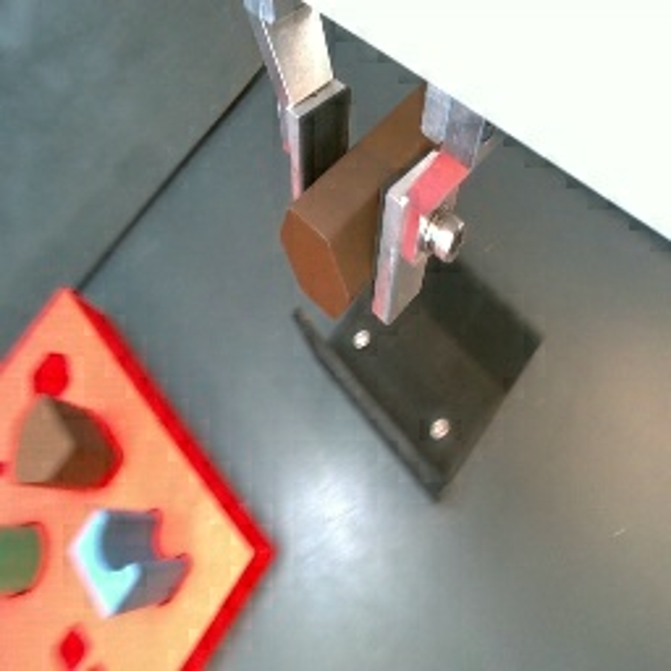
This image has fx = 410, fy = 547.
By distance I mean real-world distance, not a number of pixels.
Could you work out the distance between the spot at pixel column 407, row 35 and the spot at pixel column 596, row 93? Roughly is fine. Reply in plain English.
The actual distance between the spot at pixel column 407, row 35 and the spot at pixel column 596, row 93 is close to 0.04 metres.

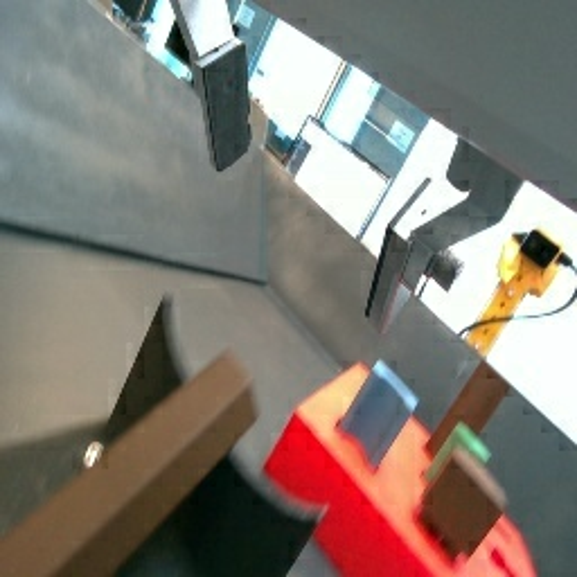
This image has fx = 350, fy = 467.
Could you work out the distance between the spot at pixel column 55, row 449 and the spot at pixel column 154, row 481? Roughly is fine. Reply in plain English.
The actual distance between the spot at pixel column 55, row 449 and the spot at pixel column 154, row 481 is close to 0.08 metres.

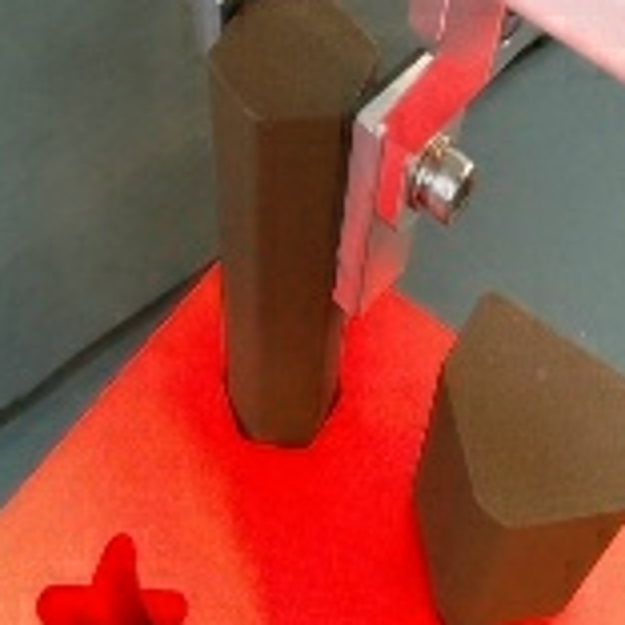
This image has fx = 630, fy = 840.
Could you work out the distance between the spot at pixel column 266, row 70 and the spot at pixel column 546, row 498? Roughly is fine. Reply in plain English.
The actual distance between the spot at pixel column 266, row 70 and the spot at pixel column 546, row 498 is close to 0.08 metres.

